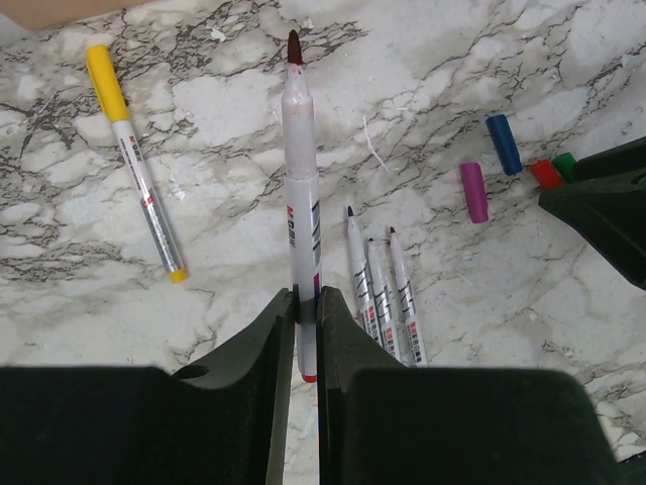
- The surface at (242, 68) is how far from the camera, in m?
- 0.240 m
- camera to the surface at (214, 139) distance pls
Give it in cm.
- 24.3 cm
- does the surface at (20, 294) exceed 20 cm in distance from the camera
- Yes
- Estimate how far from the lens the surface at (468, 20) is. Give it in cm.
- 25.6 cm
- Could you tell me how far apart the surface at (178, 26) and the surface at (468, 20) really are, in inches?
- 7.2 in
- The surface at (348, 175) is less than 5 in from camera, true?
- No
